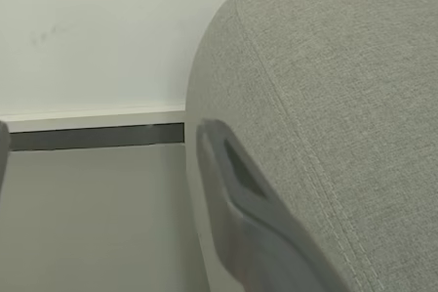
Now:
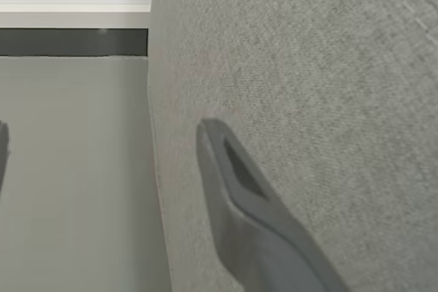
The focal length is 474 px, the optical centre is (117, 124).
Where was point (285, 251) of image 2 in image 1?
on the gripper
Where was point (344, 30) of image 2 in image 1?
[264, 148]
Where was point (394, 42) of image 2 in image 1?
[279, 154]
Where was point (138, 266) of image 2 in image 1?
out of view
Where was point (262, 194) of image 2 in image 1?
on the gripper
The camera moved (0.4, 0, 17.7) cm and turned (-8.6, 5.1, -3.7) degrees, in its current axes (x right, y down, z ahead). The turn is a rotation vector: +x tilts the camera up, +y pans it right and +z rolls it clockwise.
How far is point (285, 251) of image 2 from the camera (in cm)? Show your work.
In image 1: it moves with the camera, so can't triangulate
Estimated depth ≈ 7.5 cm
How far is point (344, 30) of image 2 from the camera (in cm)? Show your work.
In image 1: (264, 148)
Lens distortion: small
Corrected for the turn = (264, 148) rotated by (8.6, -5.1, 3.7) degrees = (220, 85)
Shift in x = 220 - 344 = -124 px
Pixels from centre = 220 - 117 = 103 px
Depth = (focal length * move right - pixels from centre * move ahead) / shift = (474 * 0.4 - 103 * 17.7) / (-124) = (189.6 - 1823.1) / (-124) = -1633.5 / (-124) = 13.2 cm
